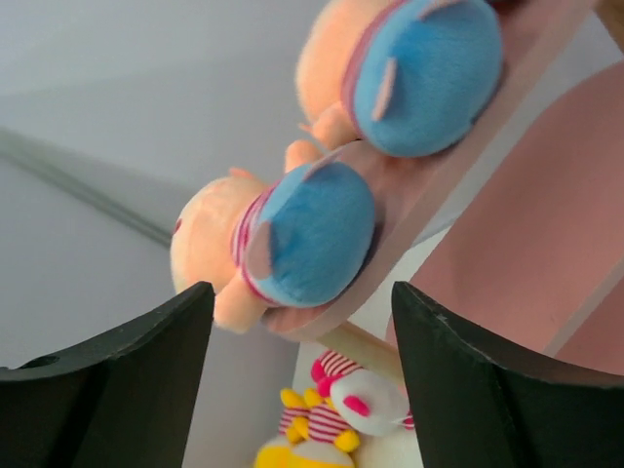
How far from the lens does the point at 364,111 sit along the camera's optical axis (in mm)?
216

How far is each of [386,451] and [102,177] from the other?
773 millimetres

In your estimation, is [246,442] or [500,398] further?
[246,442]

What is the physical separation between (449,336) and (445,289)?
33.0 cm

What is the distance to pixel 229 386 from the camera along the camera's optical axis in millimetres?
880

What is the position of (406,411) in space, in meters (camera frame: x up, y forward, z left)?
(-0.255, 0.554, -0.138)

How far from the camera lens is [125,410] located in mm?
77

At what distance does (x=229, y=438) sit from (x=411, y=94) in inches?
33.24

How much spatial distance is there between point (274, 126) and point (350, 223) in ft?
1.68

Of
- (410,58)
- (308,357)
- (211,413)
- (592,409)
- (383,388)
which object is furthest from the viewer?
(308,357)

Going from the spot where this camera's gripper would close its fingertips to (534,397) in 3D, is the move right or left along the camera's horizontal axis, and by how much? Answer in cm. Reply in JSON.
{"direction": "right", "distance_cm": 3.7}

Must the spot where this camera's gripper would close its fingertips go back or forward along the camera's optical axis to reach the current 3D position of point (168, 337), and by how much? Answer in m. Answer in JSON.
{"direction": "back", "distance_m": 0.050}

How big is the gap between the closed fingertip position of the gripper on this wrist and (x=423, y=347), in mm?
54

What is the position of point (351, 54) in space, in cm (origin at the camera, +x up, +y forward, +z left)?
(11.4, 23.6, -2.5)

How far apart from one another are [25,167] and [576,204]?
3.256 feet

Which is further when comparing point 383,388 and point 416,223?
point 383,388

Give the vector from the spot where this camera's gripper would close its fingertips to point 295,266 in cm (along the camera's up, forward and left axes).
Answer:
(0.4, 5.6, 0.5)

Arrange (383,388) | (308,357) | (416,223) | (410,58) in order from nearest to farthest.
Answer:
1. (410,58)
2. (416,223)
3. (383,388)
4. (308,357)

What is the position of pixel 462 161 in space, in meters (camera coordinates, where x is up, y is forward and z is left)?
(0.044, 0.220, -0.087)

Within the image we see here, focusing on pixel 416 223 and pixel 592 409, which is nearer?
pixel 592 409

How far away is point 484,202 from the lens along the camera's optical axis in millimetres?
424

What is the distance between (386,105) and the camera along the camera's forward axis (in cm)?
19.7

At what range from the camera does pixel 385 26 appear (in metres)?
0.20

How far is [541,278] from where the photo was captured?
0.32m

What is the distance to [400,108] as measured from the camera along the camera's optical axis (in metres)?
0.20

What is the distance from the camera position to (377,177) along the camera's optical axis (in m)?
0.28

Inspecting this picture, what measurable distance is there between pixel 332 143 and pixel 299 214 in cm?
6.3
